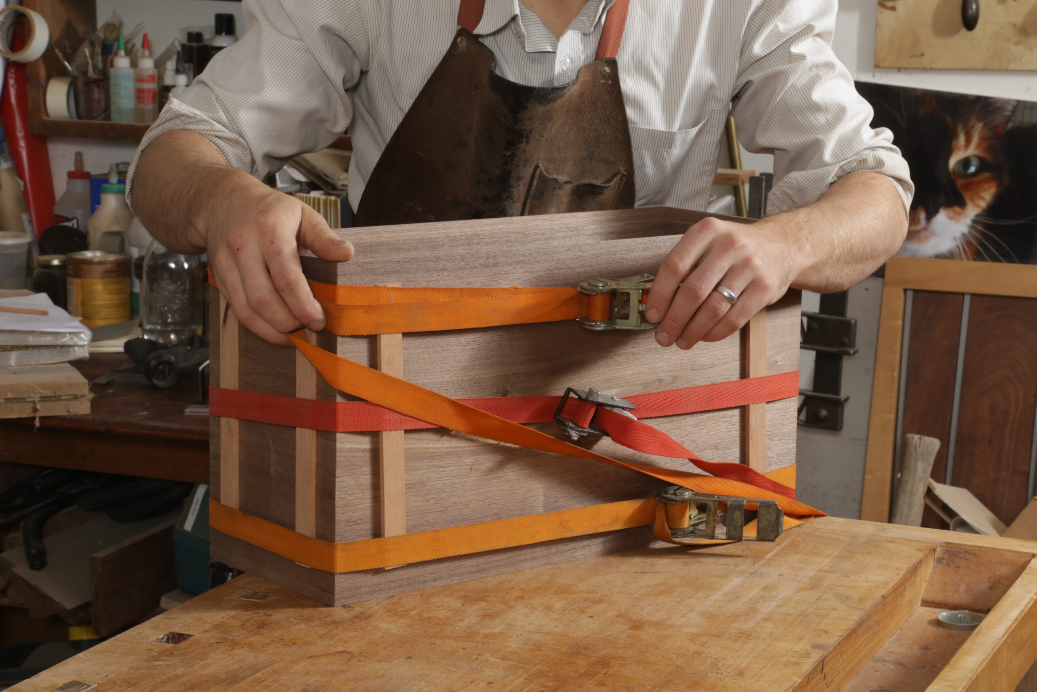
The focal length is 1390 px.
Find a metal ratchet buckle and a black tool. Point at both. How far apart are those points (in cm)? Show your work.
Metal ratchet buckle: at (717, 518), depth ≈ 126.7 cm
Black tool: at (168, 359), depth ≈ 182.9 cm
Difference in the image plane ≈ 65.5 cm
Depth difference = 182.9 - 126.7 = 56.2 cm
Straight-line distance = sqrt(difference in the image plane^2 + depth difference^2) = sqrt(65.5^2 + 56.2^2) = 86.3 cm
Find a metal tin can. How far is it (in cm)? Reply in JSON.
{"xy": [99, 286], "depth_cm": 208.0}
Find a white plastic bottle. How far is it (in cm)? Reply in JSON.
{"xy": [145, 86], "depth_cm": 212.4}
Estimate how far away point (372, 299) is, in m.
1.160
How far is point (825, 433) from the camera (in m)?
2.131
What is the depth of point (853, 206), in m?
1.331
